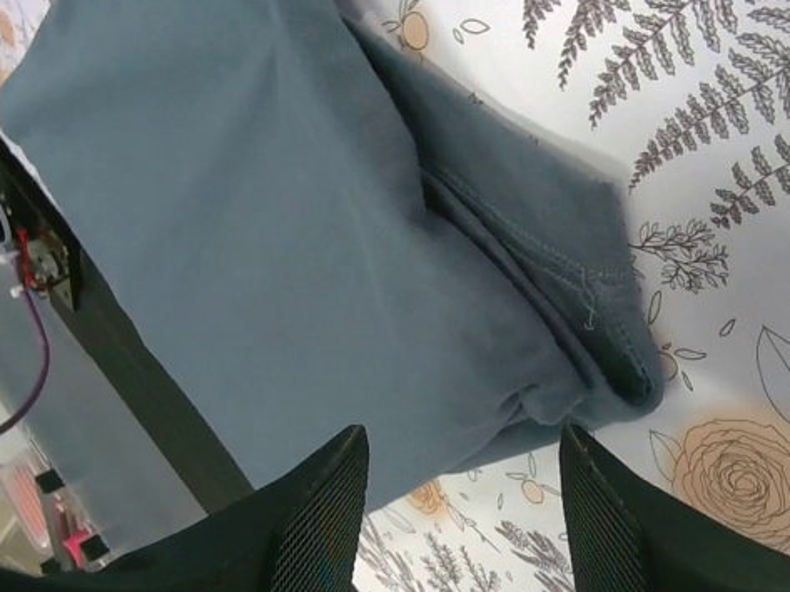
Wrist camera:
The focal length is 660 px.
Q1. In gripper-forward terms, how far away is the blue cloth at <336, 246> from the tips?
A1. 2.9 in

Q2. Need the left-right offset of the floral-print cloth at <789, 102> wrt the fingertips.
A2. right 2.6 in

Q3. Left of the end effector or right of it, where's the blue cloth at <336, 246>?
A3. left

